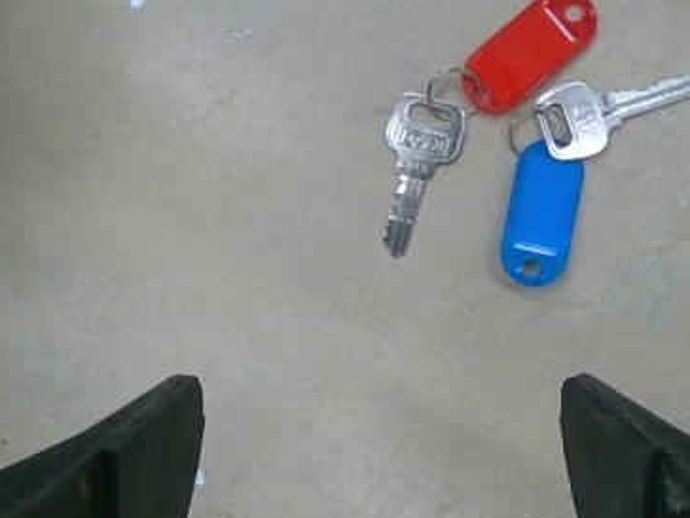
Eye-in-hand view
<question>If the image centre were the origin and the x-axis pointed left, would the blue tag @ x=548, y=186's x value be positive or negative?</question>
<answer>negative</answer>
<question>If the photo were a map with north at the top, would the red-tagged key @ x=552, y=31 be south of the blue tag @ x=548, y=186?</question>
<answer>no</answer>
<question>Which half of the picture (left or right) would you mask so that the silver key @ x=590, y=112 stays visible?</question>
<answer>left</answer>
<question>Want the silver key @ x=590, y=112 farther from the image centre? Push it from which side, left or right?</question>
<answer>left</answer>
